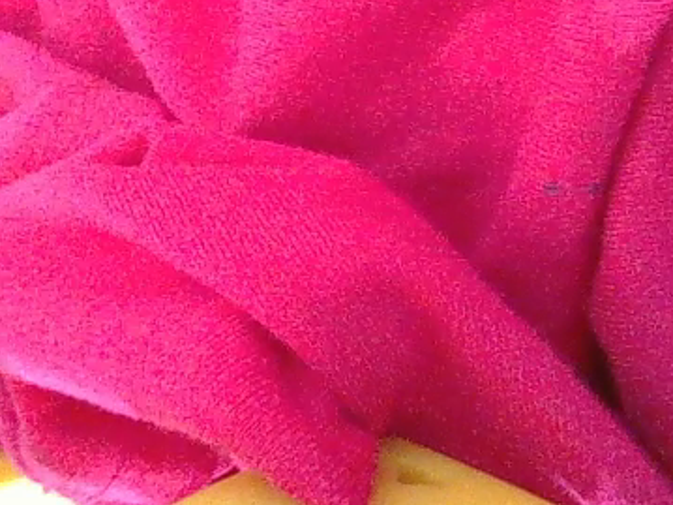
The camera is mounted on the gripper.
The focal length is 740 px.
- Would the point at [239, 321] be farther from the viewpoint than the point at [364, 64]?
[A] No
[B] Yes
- A
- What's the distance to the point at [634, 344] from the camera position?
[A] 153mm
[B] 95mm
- B
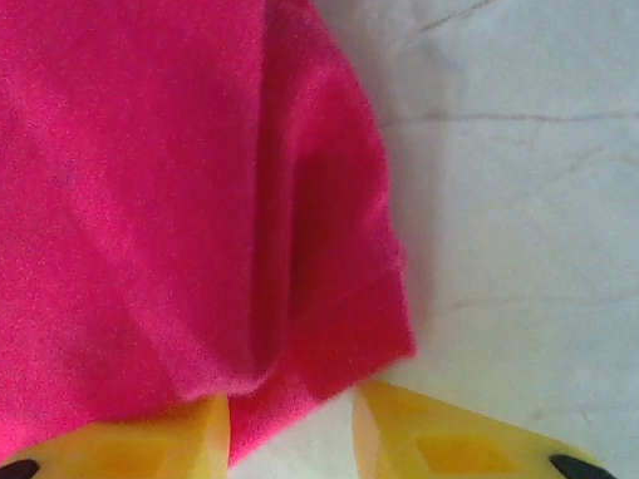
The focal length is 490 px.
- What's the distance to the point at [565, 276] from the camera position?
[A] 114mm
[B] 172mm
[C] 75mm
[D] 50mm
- C
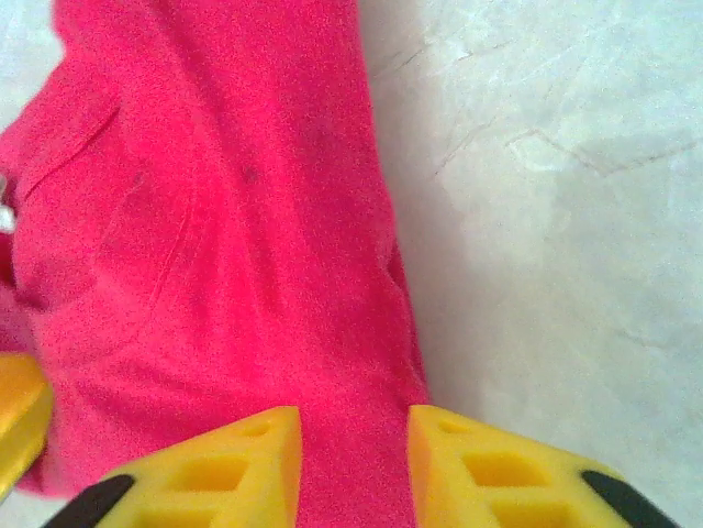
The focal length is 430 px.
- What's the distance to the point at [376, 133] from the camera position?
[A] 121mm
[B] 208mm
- A
